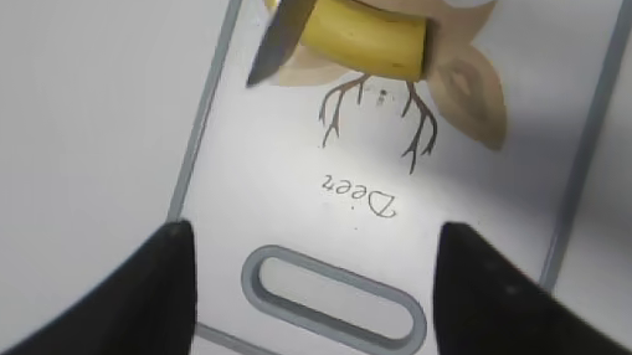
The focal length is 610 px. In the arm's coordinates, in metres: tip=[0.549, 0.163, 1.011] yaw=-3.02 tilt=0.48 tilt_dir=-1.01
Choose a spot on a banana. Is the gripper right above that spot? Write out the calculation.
Banana: at (369, 40)
Where the gripper would land: (396, 193)
Offset right in the picture ≈ -0.011 m
Offset up in the picture ≈ 0.080 m
Picture right, in the arm's axes = (cos(yaw), sin(yaw)) = (cos(-3.02), sin(-3.02)) = (-0.993, -0.121)
Picture up, in the arm's axes = (-sin(yaw), cos(yaw)) = (0.121, -0.993)
Move = offset right × picture right + offset up × picture up = -0.011 × (-0.993, -0.121) + 0.080 × (0.121, -0.993) = (0.021, -0.078) m
New position = tip + move = (0.549, 0.163) + (0.021, -0.078) = (0.570, 0.085) m
Distance to move = √(0.021² + (-0.078)²) = 0.081 m
Lined up (within 0.02 m)? 0.081 ≥ 0.02, so no
